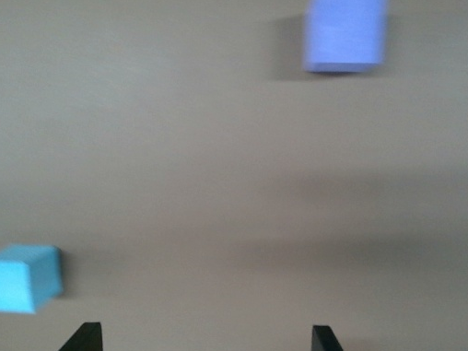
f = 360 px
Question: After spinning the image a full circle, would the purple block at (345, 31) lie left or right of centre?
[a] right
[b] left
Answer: a

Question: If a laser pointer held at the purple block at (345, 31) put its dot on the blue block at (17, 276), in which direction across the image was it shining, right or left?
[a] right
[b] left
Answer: b

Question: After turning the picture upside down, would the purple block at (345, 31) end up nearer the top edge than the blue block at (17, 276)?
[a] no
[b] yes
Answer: a

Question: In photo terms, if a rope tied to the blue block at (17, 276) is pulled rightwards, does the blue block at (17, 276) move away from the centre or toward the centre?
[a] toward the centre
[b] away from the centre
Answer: a

